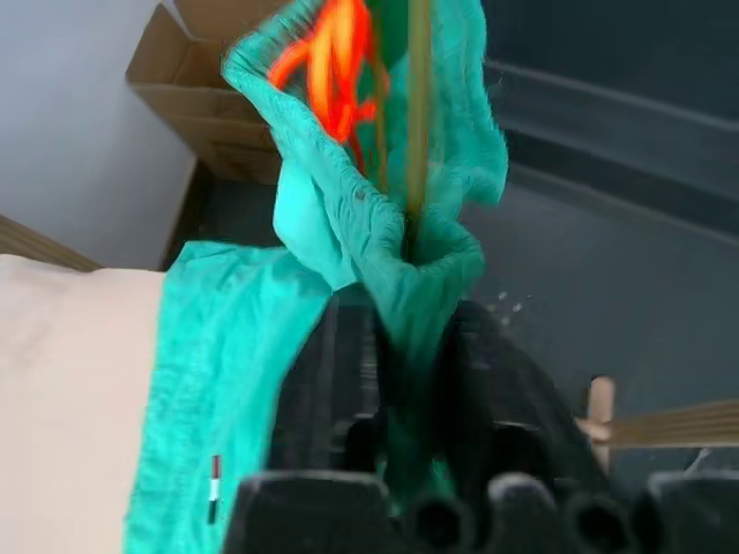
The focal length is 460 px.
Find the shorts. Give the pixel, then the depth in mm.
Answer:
(345,219), 92 mm

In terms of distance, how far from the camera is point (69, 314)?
340 mm

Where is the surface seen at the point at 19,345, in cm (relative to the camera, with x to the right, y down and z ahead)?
(-26.0, 5.3, 33.7)

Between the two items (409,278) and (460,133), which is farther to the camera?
(460,133)

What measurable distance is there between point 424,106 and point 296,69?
0.049 metres

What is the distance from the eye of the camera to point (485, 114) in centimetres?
11.4

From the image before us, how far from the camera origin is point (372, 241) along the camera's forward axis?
0.265 feet

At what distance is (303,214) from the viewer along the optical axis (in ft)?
0.431

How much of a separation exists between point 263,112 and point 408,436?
9.3 centimetres

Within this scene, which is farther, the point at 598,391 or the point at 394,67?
the point at 598,391

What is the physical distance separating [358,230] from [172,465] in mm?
253

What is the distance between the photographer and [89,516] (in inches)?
10.77

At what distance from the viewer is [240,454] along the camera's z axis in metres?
0.269

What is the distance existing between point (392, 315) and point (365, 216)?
0.023 m

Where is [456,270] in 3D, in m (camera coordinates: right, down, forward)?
(0.014, -0.001, 0.071)

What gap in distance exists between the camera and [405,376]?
0.071m

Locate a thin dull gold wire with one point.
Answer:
(418, 109)

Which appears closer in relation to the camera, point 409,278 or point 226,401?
point 409,278

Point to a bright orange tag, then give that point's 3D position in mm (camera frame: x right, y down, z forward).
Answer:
(336, 58), at (-8, -60, 125)

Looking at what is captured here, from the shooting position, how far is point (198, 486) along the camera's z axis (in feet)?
0.871
